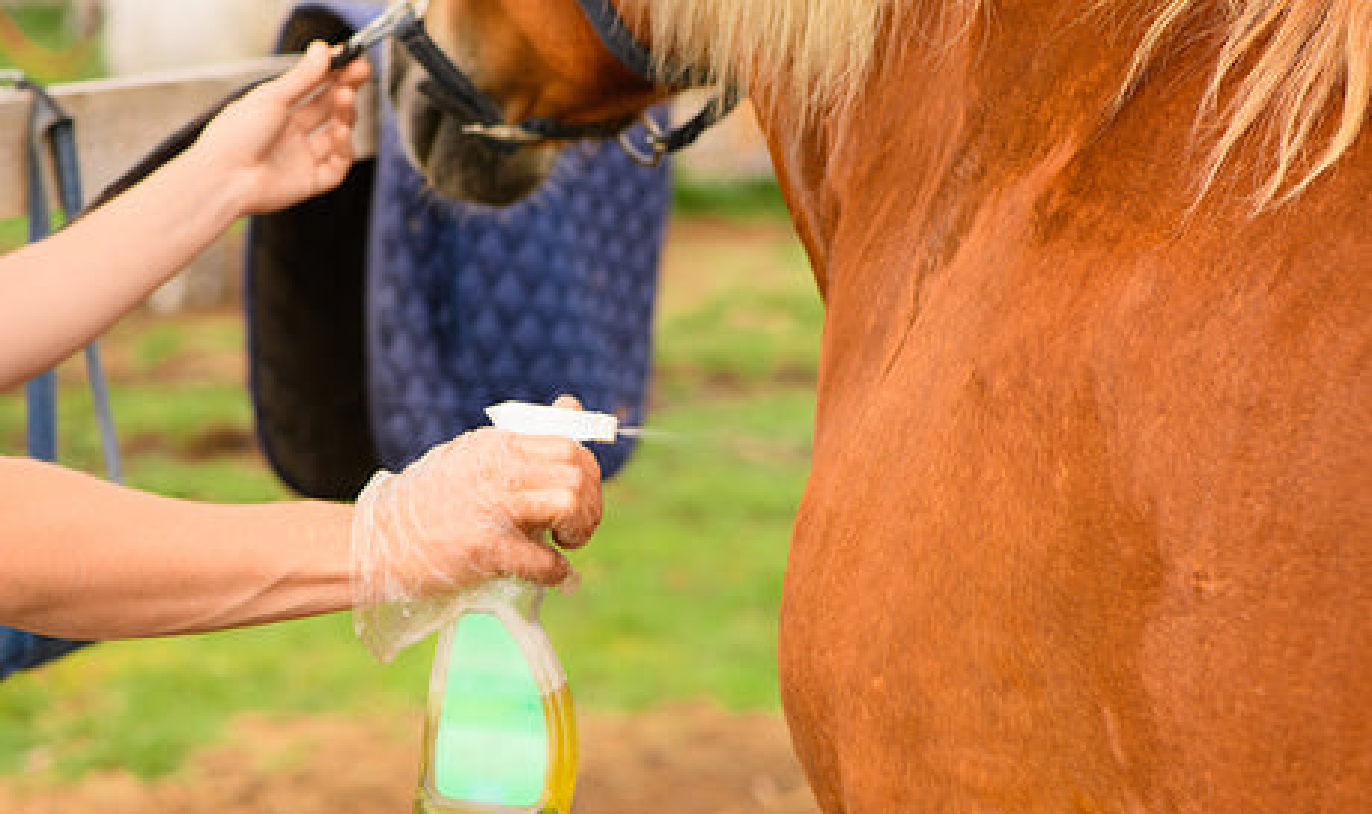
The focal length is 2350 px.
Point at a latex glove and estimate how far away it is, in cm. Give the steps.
Pixel: (466, 529)
Endpoints: (353, 597), (592, 457)
Size in pixels = √((592 - 353)² + (597 - 457)²) = 277 px
Real size ≈ 14.5 cm
Depth = focal length × real size / size in pixels = 2350 × 14.5 / 277 = 123.0 cm
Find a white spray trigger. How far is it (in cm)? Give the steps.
Pixel: (556, 421)
Endpoints: (487, 412), (618, 430)
Size in pixels = √((618 - 487)² + (430 - 412)²) = 132 px
Real size ≈ 7.2 cm
Depth = focal length × real size / size in pixels = 2350 × 7.2 / 132 = 128.2 cm
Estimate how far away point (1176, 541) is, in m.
1.090
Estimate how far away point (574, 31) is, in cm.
161.4
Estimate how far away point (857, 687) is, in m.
1.215
